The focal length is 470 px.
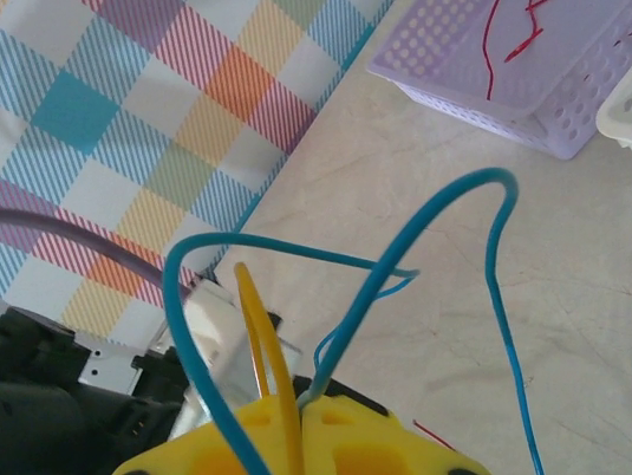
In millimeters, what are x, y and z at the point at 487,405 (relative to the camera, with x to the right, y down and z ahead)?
(129, 127, 353)

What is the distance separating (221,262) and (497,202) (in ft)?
1.557

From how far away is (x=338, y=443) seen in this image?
0.070 m

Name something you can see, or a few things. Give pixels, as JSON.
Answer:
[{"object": "yellow wire", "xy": [275, 362]}, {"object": "blue wire", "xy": [493, 269]}]

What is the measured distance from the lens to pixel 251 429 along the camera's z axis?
0.247 ft

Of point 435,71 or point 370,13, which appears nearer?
point 435,71

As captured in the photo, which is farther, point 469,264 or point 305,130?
point 305,130

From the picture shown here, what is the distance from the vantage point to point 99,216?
70.1cm

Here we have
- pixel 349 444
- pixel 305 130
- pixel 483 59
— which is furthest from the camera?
pixel 305 130

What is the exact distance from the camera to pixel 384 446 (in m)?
0.071

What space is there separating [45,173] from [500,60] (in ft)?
1.998

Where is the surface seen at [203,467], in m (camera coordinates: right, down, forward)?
(-0.017, 0.035, 0.069)

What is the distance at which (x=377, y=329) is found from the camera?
0.463m

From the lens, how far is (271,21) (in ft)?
2.371

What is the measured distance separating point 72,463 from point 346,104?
1.996ft

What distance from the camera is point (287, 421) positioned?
7.4 centimetres

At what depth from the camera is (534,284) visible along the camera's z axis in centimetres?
37.1

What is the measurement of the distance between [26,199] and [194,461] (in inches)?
27.87
